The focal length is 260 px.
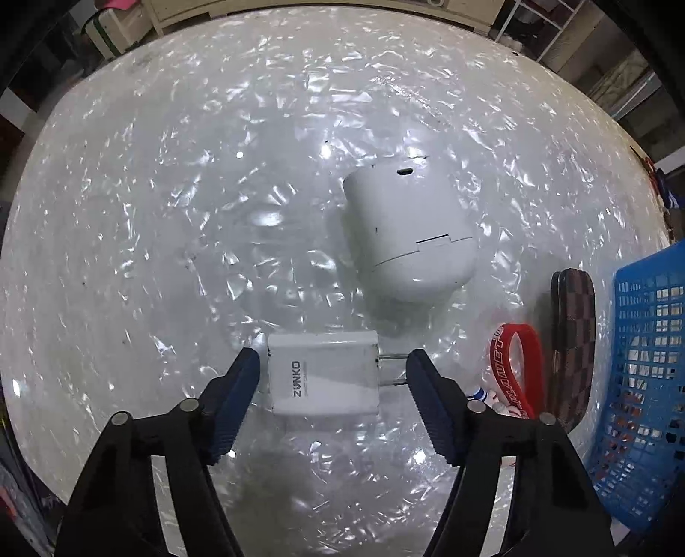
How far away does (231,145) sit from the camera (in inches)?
5.34

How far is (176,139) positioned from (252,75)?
74 mm

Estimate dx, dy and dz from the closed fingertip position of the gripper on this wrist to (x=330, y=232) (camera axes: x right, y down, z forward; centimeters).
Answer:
(-0.3, -6.1, 0.1)

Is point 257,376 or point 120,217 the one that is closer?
point 257,376

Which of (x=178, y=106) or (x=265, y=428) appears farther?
(x=178, y=106)

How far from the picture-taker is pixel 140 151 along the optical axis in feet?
0.440

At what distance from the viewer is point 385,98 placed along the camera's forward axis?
144mm

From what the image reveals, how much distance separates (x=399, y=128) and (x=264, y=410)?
0.179 m

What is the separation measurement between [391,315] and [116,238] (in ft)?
0.584

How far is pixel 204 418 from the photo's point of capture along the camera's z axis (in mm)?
67

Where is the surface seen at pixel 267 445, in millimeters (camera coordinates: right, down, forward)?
(-37, 85, 117)

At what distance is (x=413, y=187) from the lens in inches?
4.07

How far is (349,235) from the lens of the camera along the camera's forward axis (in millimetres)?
131

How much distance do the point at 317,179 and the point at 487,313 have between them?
0.390ft

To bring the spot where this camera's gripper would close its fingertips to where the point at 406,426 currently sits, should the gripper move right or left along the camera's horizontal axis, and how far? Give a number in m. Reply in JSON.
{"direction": "right", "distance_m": 0.037}

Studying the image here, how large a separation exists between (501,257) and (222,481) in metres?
0.212

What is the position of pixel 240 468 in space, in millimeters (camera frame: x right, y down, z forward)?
(-54, 104, 114)

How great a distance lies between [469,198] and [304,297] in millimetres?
110

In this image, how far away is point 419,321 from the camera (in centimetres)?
12.7

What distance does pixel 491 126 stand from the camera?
145mm

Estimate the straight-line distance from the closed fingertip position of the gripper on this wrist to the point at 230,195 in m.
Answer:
0.102

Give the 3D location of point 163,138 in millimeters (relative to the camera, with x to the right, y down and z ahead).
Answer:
(-123, -103, 136)

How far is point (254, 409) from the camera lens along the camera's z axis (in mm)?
120

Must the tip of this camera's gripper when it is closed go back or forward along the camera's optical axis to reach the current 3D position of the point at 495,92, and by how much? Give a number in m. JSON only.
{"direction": "forward", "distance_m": 0.021}

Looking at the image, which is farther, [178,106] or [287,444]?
[178,106]
